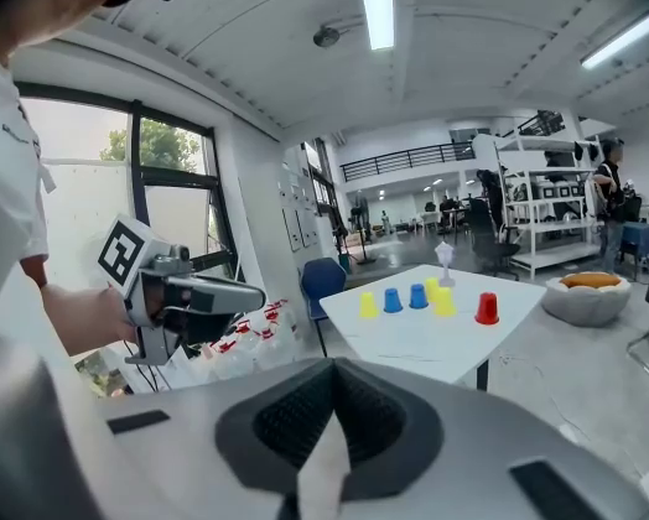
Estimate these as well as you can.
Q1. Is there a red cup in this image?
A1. Yep

